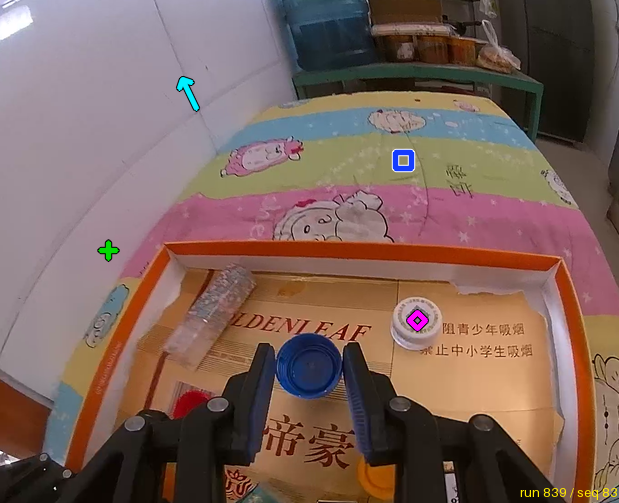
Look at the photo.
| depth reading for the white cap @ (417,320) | 14 cm |
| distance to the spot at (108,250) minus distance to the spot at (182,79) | -9 cm |
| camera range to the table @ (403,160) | 29 cm |
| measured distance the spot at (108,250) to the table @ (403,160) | 35 cm |
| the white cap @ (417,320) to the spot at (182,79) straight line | 45 cm |
